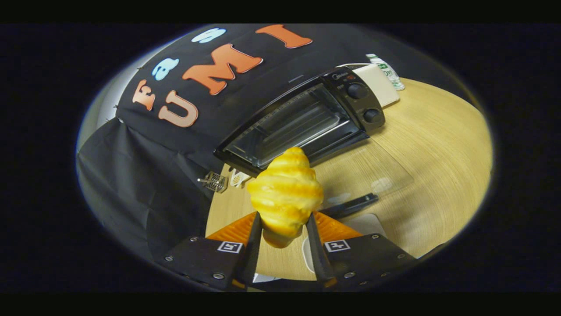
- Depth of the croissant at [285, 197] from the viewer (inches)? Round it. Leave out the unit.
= 5
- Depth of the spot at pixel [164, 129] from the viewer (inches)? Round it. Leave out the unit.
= 33
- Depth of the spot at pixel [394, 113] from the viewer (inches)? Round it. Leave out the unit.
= 11
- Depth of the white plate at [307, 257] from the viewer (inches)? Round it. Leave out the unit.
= 9
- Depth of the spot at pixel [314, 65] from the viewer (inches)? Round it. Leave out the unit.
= 24
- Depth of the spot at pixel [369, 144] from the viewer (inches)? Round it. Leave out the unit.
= 11
